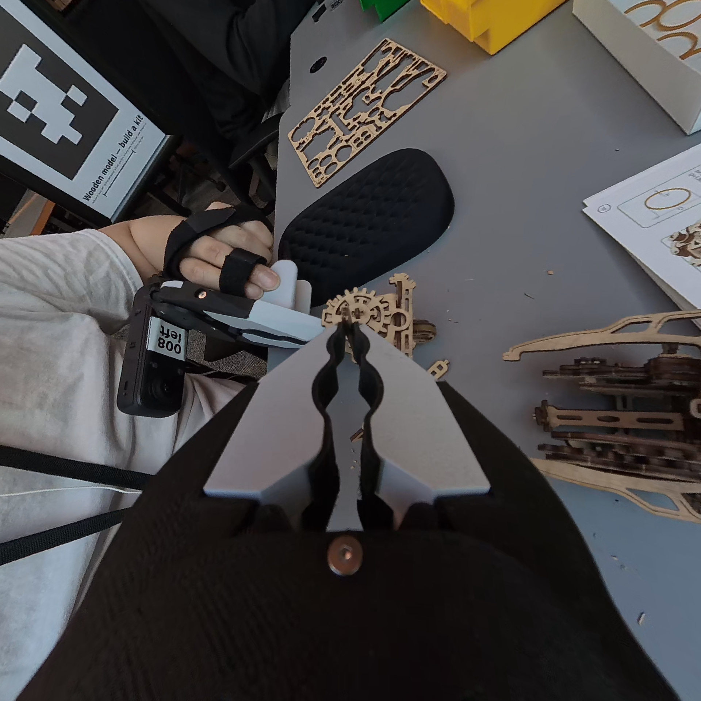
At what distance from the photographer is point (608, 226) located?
18.5cm

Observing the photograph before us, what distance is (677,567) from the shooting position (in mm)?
128

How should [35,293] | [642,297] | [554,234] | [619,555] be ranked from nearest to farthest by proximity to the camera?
[619,555], [642,297], [554,234], [35,293]

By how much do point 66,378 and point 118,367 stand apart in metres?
0.04

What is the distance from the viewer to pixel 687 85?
0.17m

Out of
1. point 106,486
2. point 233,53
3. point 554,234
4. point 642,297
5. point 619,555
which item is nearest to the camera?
point 619,555

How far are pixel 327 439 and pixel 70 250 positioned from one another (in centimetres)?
44.1

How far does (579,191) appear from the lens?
205 mm

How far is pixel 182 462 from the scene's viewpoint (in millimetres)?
70

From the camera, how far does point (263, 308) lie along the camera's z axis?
0.20 metres

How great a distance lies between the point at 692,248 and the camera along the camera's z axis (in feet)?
0.51

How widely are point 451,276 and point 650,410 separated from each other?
0.14m

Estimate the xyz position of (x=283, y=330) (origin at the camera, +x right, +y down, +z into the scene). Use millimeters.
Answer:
(-47, -14, 206)

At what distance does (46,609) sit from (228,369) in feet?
1.61

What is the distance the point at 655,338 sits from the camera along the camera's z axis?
0.390ft

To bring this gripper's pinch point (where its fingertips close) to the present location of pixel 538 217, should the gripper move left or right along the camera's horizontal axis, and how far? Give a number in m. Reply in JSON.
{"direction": "right", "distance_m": 0.138}

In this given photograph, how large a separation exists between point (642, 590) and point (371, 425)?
0.16 meters

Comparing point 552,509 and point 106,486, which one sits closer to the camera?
point 552,509

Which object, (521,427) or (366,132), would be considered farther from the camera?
(366,132)

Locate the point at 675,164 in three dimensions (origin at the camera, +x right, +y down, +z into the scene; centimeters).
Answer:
(19.8, -11.3, 17.9)

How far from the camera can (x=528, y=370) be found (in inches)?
7.22

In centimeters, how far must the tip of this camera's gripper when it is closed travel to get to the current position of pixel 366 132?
31.8

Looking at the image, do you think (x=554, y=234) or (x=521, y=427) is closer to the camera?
(x=521, y=427)

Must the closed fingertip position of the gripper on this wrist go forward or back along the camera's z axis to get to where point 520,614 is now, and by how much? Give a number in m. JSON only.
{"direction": "back", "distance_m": 0.110}

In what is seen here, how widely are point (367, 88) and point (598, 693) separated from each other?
0.52m

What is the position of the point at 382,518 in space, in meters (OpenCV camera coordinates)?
(0.021, 0.111, 0.194)

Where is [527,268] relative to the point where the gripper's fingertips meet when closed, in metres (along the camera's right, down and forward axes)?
(0.125, -0.044, 0.052)
